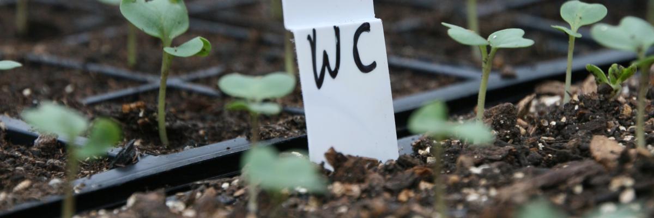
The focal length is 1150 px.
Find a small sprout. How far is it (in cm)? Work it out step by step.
Location: (488, 57)
Endpoints: (477, 120), (494, 32)
Apparent size = sqrt((494 - 477)**2 + (120 - 32)**2) = 90 px
Physical size ~ 1.9 cm
Distance = focal length * physical size / apparent size = 1150 * 1.9 / 90 = 24.3 cm
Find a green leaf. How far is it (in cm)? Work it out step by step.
Location: (280, 171)
Endpoints: (243, 161), (324, 182)
Apparent size = sqrt((324 - 243)**2 + (182 - 161)**2) = 84 px
Physical size ~ 1.5 cm
Distance = focal length * physical size / apparent size = 1150 * 1.5 / 84 = 20.5 cm
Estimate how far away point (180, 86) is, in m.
0.363
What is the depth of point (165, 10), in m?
0.274
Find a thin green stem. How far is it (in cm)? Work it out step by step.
Location: (162, 95)
Endpoints: (163, 145), (166, 42)
Apparent size = sqrt((166 - 163)**2 + (145 - 42)**2) = 103 px
Physical size ~ 2.6 cm
Distance = focal length * physical size / apparent size = 1150 * 2.6 / 103 = 29.0 cm
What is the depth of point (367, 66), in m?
0.256
